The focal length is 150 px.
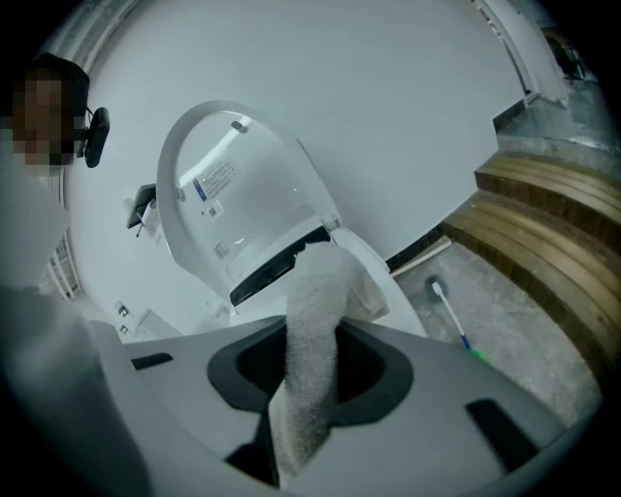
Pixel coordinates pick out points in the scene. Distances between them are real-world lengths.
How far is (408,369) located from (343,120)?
629 millimetres

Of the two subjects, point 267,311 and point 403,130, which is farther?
point 403,130

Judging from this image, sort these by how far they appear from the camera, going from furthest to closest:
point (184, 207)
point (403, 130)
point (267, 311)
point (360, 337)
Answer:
point (403, 130) > point (184, 207) > point (267, 311) > point (360, 337)

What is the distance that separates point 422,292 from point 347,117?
74.3 cm

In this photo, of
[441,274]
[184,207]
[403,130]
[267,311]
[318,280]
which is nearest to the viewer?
[318,280]

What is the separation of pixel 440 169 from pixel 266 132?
0.72 m

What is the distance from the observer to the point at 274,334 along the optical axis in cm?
7.5

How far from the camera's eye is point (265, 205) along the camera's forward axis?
0.34 meters

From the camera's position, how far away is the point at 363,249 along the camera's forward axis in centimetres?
24.6

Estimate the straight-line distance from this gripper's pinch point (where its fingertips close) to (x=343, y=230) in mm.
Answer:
220

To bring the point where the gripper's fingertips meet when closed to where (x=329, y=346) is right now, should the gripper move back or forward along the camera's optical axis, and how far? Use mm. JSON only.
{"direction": "back", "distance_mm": 26}

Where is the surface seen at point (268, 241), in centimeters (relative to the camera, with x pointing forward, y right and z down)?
(37.5, -11.5, -1.1)

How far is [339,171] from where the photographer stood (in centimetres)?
50.4

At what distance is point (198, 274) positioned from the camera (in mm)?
348

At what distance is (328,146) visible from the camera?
1.523 feet

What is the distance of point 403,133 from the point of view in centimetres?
43.9

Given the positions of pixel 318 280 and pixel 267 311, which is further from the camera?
pixel 267 311

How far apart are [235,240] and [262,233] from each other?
8.2cm

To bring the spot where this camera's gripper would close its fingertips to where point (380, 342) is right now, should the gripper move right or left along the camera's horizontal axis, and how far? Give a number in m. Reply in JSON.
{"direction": "right", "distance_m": 0.042}

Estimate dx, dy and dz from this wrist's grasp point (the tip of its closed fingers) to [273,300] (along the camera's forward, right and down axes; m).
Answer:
(0.195, -0.078, 0.066)

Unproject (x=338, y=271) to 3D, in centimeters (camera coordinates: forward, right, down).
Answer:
(9.5, 1.7, 1.7)

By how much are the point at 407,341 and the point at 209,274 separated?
0.47 meters

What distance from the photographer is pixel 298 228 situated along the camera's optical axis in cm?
35.7

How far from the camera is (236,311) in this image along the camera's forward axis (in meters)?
0.33

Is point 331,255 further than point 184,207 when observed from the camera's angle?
No

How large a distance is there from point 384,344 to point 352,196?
1.820 ft

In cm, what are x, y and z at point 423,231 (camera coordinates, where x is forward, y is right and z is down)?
(62.0, 54.5, -6.8)
